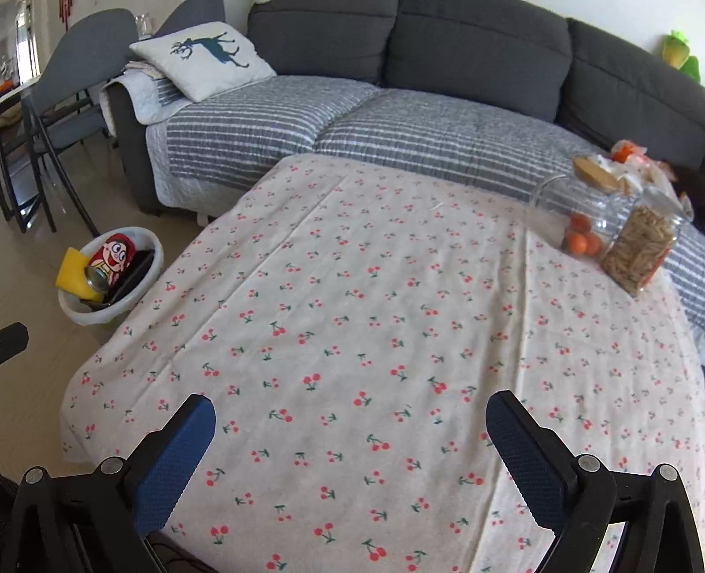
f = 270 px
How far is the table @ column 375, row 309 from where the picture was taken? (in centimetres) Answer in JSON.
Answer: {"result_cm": 31.4}
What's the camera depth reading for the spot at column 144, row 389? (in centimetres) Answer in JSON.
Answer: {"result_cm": 22.5}
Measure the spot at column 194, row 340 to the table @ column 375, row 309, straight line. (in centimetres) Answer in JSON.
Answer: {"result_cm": 18.5}
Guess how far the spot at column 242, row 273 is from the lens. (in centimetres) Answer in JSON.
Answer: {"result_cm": 33.2}
